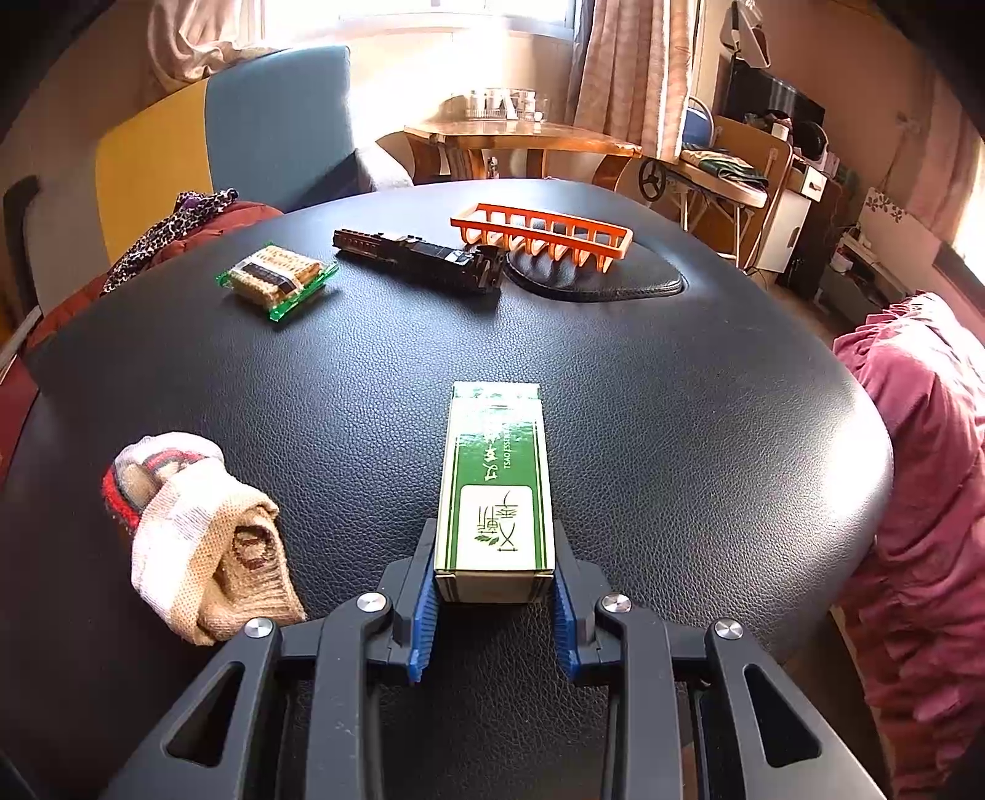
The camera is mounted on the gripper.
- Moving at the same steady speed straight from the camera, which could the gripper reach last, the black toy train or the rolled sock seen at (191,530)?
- the black toy train
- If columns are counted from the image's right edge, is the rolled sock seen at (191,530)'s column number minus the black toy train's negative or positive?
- positive
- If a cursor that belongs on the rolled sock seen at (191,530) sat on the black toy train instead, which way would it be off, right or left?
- right
